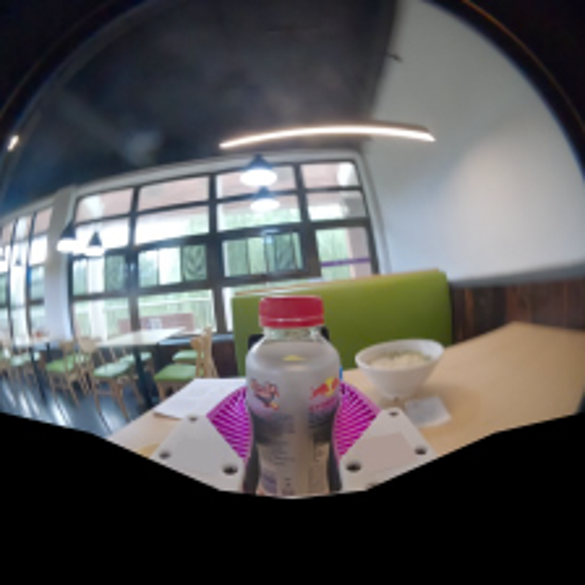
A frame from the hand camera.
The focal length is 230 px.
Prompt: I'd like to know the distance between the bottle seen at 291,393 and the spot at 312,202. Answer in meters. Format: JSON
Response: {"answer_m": 3.08}

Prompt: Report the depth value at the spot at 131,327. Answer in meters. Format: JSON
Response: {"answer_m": 2.59}

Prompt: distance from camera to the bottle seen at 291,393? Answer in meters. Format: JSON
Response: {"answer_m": 0.09}

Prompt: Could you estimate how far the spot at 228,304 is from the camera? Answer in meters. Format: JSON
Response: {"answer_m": 2.90}

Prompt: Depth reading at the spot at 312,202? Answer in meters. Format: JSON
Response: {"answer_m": 2.90}

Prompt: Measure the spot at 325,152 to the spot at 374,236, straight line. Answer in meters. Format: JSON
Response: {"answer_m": 1.36}

